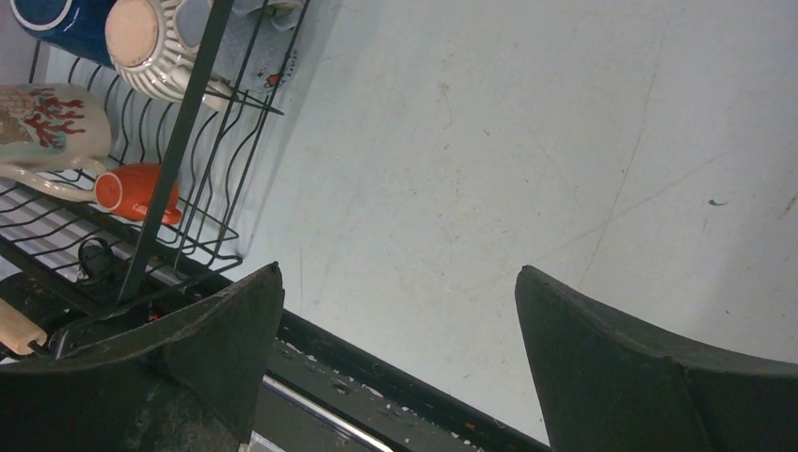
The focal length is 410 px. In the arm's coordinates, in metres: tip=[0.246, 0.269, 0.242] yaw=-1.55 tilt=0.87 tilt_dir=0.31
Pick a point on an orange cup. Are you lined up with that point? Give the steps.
Orange cup: at (125, 184)
Where the gripper would land if it went straight down: (479, 227)
Error right in the image: about -0.332 m
Error up in the image: about 0.040 m
Image right, in the arm's axes = (cos(yaw), sin(yaw)) = (cos(-1.55), sin(-1.55)) = (0.021, -1.000)
Image up, in the arm's axes = (-sin(yaw), cos(yaw)) = (1.000, 0.021)
Move = error right * image right + error up * image up = -0.332 * (0.021, -1.000) + 0.040 * (1.000, 0.021) = (0.033, 0.333) m
Goal = tip + move = (0.246, 0.269) + (0.033, 0.333) = (0.279, 0.602) m
Distance to move = sqrt(0.033^2 + 0.333^2) = 0.335 m
Lined up (within 0.02 m)? 0.335 >= 0.02, so no
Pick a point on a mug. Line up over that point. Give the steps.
Mug: at (54, 121)
Where the gripper would land if it went straight down: (479, 227)
Error right in the image: about -0.404 m
Error up in the image: about 0.101 m
Image right, in the arm's axes = (cos(yaw), sin(yaw)) = (cos(-1.55), sin(-1.55)) = (0.021, -1.000)
Image up, in the arm's axes = (-sin(yaw), cos(yaw)) = (1.000, 0.021)
Move = error right * image right + error up * image up = -0.404 * (0.021, -1.000) + 0.101 * (1.000, 0.021) = (0.093, 0.406) m
Goal = tip + move = (0.246, 0.269) + (0.093, 0.406) = (0.339, 0.675) m
Distance to move = sqrt(0.093^2 + 0.406^2) = 0.417 m
Already lined up (within 0.02 m)? 0.417 >= 0.02, so no
